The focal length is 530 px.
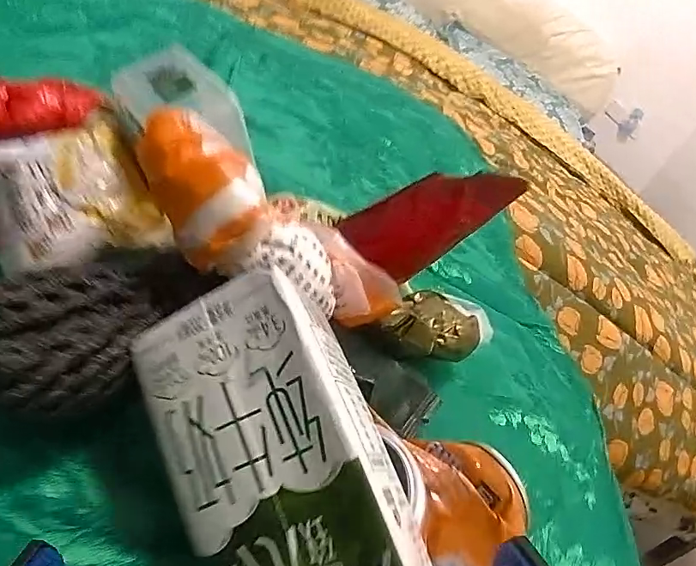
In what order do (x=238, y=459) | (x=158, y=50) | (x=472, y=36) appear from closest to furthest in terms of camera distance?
(x=238, y=459), (x=158, y=50), (x=472, y=36)

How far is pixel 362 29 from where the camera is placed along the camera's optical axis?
1037mm

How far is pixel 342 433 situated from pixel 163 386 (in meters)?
0.050

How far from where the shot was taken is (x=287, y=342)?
0.413 ft

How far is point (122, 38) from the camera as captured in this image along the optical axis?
0.420 metres

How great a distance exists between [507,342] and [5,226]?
0.310m

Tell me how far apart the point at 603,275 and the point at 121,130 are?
24.20 inches

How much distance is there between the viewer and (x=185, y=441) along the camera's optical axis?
122 mm

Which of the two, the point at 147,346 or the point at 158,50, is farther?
the point at 158,50

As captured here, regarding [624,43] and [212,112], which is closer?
[212,112]

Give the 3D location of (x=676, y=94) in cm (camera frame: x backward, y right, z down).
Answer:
(-232.4, 178.6, -112.0)

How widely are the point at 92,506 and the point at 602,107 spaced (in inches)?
108.78

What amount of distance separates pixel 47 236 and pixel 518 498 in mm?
186

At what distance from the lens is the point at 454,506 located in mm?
148

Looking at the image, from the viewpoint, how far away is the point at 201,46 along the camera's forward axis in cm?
48.1

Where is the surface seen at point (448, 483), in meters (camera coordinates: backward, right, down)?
(-0.154, 0.033, 0.061)

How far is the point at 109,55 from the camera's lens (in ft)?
1.250

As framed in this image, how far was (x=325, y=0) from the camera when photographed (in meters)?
1.018

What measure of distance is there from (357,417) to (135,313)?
73 millimetres

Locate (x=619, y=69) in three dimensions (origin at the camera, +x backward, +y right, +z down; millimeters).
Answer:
(-2214, 1349, -1120)

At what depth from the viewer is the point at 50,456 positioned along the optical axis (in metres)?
0.135

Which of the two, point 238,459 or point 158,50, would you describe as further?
point 158,50

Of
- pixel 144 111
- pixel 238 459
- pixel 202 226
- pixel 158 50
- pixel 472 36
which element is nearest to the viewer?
pixel 238 459
